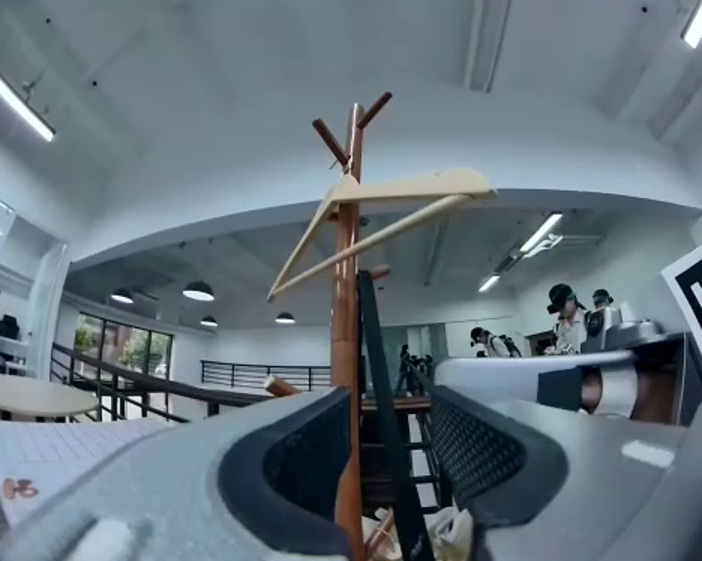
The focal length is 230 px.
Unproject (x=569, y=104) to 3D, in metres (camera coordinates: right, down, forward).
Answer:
(2.089, -1.807, 1.261)

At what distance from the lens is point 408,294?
5.550 m

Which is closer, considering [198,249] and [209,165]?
[209,165]

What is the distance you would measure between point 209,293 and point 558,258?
6.716 metres

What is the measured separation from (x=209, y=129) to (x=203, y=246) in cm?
260.1

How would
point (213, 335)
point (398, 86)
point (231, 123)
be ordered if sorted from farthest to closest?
1. point (213, 335)
2. point (231, 123)
3. point (398, 86)

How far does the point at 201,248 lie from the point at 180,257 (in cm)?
72.2

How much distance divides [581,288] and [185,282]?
8.908 metres

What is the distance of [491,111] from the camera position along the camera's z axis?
141.2cm

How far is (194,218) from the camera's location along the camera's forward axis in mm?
1624

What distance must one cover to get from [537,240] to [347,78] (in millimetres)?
3520

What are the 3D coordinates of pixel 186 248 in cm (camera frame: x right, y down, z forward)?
(-322.3, -61.6, 402.5)

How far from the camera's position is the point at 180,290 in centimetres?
539.9

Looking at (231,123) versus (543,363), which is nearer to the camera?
(543,363)

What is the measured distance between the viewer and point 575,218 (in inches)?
96.68

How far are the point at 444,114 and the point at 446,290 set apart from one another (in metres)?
4.569

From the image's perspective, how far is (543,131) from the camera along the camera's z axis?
4.142 ft

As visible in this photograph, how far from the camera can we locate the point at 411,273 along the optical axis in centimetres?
536.1

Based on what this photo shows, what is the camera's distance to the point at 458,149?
135.2 cm

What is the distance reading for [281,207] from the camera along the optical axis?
1462mm

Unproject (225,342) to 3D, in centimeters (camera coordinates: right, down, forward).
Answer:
(-377.3, 183.3, 638.0)

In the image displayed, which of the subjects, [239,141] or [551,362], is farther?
[239,141]

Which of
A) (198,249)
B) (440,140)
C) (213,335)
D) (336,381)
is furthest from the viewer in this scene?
(213,335)
